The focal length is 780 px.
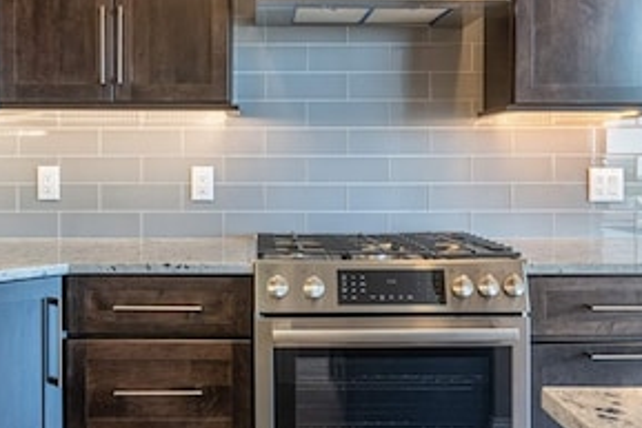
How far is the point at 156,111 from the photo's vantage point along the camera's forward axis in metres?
2.63

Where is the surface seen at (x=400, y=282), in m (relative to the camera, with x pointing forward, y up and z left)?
(2.15, -0.18, -0.21)

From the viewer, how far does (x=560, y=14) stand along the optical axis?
2.43 m

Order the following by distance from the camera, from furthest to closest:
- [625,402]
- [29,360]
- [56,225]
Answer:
[56,225], [29,360], [625,402]

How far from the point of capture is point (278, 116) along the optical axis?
2.71 m

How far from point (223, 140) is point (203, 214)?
26 centimetres

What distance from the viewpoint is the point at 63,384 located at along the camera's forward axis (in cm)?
215

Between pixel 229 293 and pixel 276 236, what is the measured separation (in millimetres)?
531

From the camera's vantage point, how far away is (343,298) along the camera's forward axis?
2.13 meters

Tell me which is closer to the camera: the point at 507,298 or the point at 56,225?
the point at 507,298

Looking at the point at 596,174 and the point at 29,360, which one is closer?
the point at 29,360

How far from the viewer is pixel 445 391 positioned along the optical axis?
86.4 inches

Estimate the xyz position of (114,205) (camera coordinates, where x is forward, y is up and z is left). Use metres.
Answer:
(2.67, 0.03, 0.72)

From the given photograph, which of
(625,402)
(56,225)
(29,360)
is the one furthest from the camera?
(56,225)

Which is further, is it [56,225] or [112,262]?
[56,225]

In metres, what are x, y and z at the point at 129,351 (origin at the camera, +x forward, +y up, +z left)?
(2.16, -0.38, 0.53)

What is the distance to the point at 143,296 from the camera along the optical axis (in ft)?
7.05

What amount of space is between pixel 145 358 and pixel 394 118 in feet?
3.90

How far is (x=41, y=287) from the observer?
2.08 m

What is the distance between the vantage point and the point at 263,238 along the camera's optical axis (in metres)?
2.60

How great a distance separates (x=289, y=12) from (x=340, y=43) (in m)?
0.30

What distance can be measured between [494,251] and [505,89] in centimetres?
55

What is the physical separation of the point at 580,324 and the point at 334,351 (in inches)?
27.1
